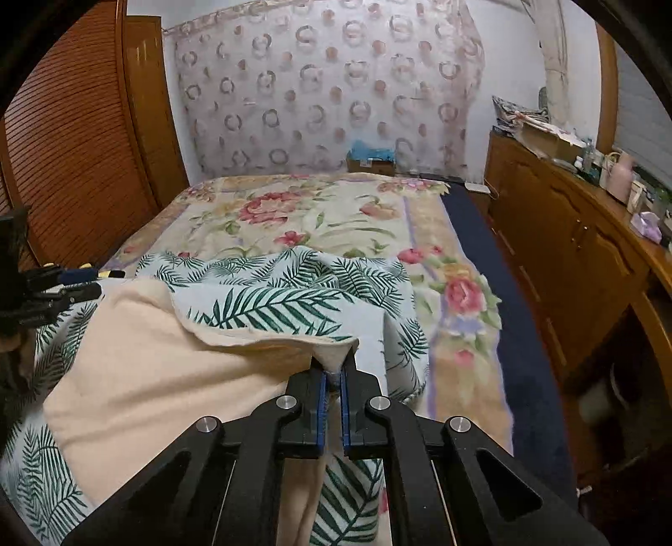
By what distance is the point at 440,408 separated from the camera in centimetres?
41.3

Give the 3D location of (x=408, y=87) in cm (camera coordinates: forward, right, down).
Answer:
(127.8, 47.1, -129.9)

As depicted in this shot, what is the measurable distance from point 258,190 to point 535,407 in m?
1.319

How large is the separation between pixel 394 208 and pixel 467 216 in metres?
0.295

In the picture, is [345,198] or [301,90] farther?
[301,90]

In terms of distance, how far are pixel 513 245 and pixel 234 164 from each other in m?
2.061

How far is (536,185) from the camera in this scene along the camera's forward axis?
0.986m

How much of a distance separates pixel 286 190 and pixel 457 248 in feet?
2.617

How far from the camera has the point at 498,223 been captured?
1479 mm

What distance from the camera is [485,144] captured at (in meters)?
1.486

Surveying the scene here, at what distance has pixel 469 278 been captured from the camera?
25.49 inches

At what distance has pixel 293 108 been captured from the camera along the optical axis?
57.48 inches

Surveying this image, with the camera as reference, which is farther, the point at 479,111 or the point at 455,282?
the point at 479,111

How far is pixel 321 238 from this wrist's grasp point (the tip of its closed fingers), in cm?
71.9

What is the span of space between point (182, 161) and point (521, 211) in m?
2.490

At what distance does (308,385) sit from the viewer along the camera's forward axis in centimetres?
9.5

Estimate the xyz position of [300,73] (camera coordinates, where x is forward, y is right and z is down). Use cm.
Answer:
(127.4, -23.2, -140.0)

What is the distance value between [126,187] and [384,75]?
1.605m

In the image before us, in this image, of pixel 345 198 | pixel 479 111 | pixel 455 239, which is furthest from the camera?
pixel 479 111

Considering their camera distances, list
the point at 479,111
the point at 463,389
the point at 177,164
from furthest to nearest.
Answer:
1. the point at 177,164
2. the point at 479,111
3. the point at 463,389

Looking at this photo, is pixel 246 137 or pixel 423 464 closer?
pixel 423 464

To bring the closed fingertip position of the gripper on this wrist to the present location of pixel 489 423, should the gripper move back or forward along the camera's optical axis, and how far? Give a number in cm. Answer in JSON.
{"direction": "forward", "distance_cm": 24.7}

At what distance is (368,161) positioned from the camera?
4.923 feet

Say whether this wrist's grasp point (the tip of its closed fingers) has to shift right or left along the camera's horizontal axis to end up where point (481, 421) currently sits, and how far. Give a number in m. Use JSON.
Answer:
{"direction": "right", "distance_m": 0.271}

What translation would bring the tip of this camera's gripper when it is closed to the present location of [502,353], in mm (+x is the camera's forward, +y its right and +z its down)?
(351, 372, 112)

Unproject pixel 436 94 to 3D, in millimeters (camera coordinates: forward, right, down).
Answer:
(1272, 661, -1263)

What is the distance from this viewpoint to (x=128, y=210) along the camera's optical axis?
0.848 meters
